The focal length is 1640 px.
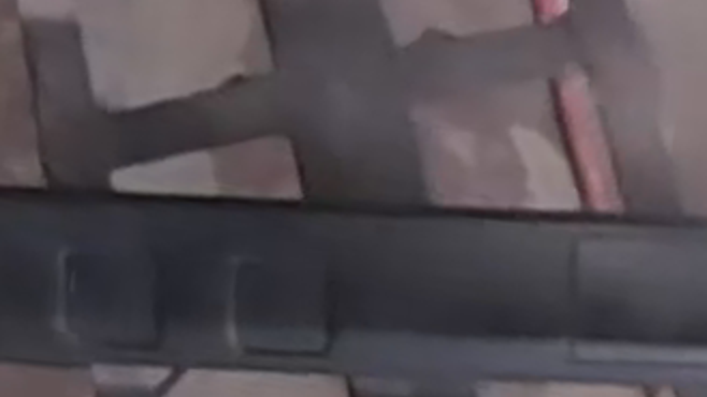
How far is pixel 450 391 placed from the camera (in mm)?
685

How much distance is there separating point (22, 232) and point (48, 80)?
76mm

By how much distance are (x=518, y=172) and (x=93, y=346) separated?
0.199 m

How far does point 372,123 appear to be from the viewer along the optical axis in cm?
72.3

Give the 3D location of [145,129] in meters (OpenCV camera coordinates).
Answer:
(-0.091, -0.030, 0.713)

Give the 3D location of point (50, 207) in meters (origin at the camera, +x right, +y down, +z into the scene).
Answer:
(-0.126, 0.004, 0.677)

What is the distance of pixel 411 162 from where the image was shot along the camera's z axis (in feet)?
2.361

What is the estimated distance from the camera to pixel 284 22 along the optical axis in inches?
28.73

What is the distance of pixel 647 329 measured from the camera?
680 millimetres

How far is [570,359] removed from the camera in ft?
2.220

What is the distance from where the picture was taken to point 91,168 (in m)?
0.704

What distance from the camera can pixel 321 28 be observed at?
2.389 ft

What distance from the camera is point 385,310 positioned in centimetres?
68.0

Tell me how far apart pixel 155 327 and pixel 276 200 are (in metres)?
0.077

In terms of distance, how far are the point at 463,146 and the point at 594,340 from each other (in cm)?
10.5

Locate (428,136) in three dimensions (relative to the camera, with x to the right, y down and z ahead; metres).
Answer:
(0.033, -0.027, 0.723)

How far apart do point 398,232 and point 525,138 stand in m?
0.077

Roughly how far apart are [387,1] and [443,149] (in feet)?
0.232
